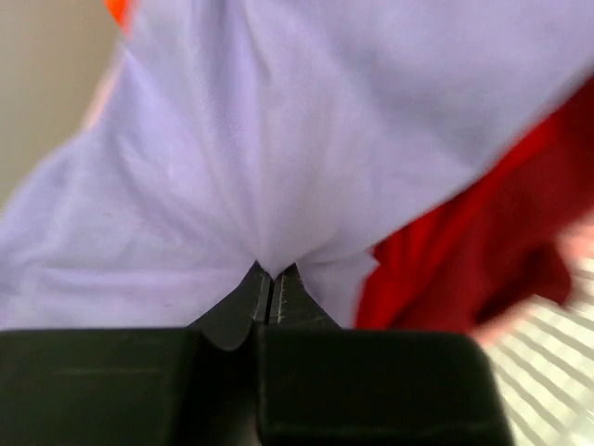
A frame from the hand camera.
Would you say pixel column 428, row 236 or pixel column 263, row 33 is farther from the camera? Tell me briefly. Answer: That's pixel column 428, row 236.
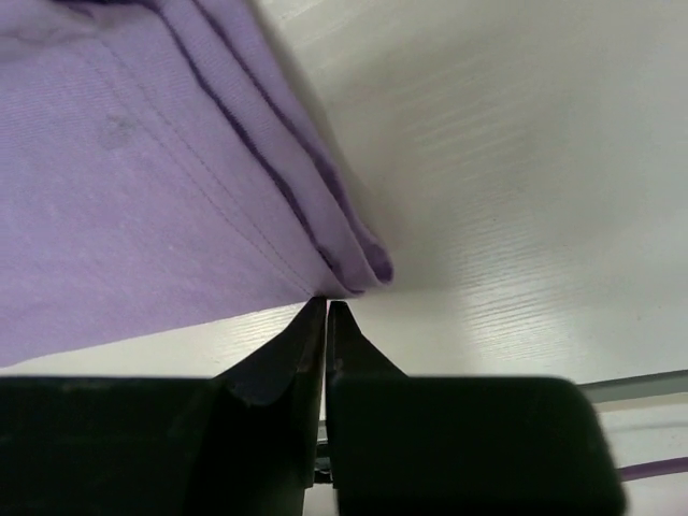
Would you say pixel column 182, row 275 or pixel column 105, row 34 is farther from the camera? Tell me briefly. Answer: That's pixel column 182, row 275.
